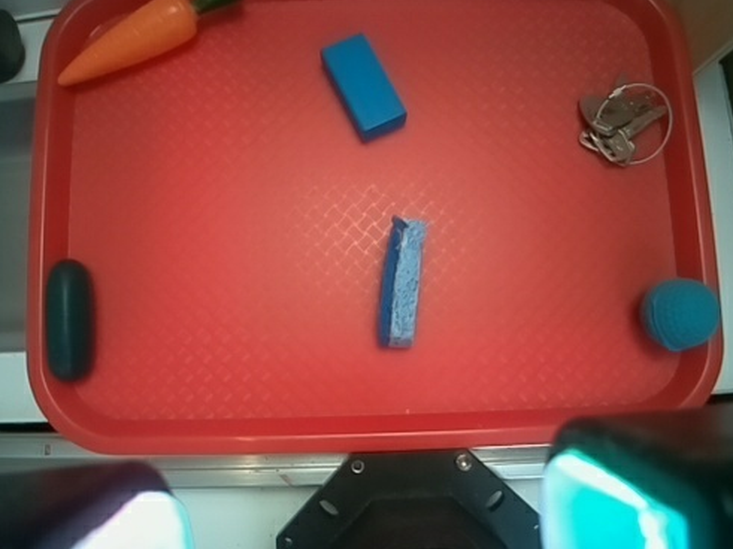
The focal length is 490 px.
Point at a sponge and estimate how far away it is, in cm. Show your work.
Pixel: (402, 282)
Edges: (394, 348), (407, 219)
Size in pixels = √((407 - 394)² + (348 - 219)²) = 130 px
Actual size ≈ 7.0 cm
Distance = focal length · actual size / size in pixels = 490 · 7.0 / 130 = 26.4 cm
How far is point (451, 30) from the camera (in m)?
0.292
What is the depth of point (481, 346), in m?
0.280
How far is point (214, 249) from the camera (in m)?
0.280
